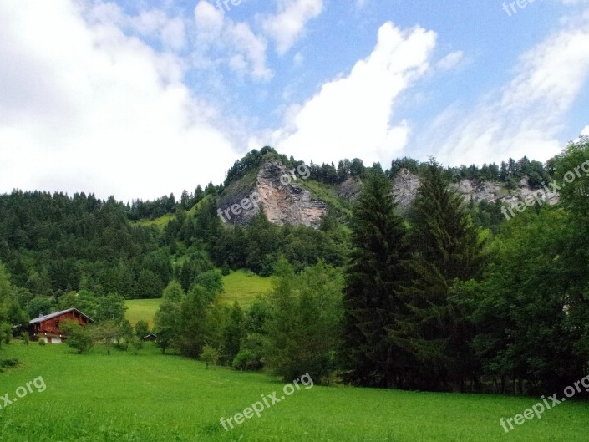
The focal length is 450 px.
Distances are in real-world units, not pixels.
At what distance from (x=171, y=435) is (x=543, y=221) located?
2534 cm

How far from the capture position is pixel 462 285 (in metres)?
28.7

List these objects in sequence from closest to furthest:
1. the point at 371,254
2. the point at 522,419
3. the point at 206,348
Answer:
the point at 522,419 → the point at 371,254 → the point at 206,348

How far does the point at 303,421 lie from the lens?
605 inches

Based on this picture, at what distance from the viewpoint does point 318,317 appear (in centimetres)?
3651

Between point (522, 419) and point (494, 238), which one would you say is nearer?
point (522, 419)

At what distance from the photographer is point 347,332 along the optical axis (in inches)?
1347

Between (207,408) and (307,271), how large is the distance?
3651 cm

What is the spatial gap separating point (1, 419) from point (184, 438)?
13.3 feet

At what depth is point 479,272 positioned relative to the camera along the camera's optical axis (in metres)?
30.6

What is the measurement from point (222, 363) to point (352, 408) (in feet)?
132

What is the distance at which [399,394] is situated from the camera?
89.3ft

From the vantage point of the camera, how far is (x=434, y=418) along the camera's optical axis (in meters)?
17.7

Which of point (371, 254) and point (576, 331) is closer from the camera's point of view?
point (576, 331)

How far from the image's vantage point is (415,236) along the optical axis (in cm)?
3245

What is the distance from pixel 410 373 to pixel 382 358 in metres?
2.40

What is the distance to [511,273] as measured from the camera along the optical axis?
27.5 m

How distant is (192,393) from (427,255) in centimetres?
1800

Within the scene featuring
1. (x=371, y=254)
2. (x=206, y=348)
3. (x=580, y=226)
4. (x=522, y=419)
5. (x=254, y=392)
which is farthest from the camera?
(x=206, y=348)

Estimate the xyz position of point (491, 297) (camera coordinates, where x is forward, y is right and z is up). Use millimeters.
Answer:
(26632, 11441, -4466)

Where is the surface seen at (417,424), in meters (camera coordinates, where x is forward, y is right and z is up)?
(15.72, 4.22, -6.98)

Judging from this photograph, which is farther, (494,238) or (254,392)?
(494,238)

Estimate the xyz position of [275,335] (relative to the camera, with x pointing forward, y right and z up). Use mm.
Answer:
(36538, -1548, -9206)
